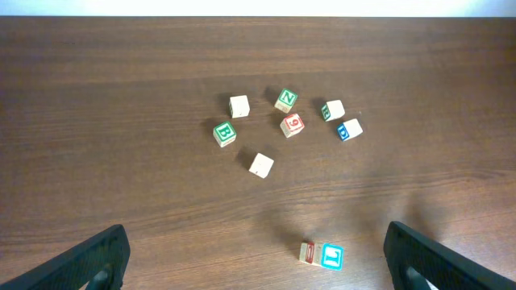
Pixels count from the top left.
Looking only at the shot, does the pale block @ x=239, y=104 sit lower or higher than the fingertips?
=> higher
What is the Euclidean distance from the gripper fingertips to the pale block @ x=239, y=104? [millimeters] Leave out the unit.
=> 393
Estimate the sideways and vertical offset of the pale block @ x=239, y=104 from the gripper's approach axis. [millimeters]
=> 35 to the left and 69 down
